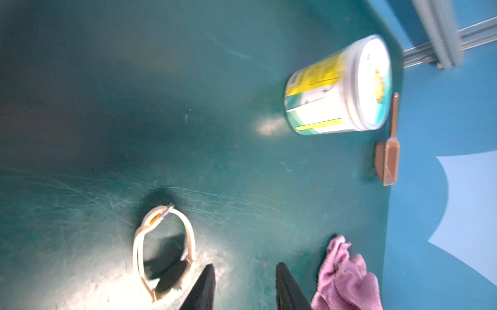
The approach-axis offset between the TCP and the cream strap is 5 centimetres.
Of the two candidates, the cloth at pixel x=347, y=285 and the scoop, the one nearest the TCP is the cloth.
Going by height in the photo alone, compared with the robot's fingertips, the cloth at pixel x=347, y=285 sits lower.
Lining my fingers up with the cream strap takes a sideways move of 7 centimetres left.
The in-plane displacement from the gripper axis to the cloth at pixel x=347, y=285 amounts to 17 centimetres right and 20 centimetres down.
